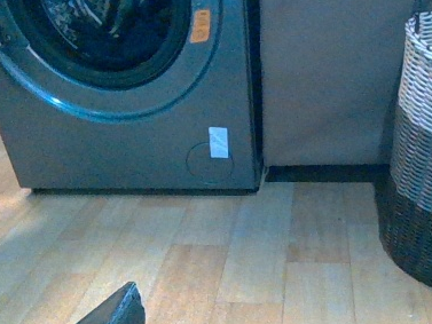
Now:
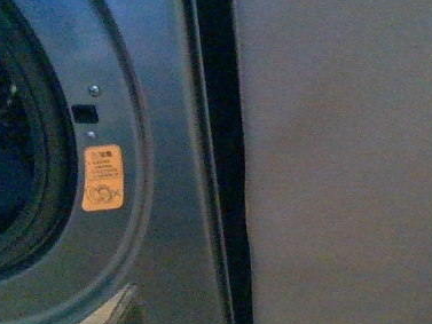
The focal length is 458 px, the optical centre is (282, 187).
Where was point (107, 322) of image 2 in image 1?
on the gripper
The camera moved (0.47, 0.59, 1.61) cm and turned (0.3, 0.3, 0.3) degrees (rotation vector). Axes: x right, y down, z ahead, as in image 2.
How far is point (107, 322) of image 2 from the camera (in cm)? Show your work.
In image 1: it moves with the camera, so can't triangulate
Estimated depth ≈ 8.4 cm
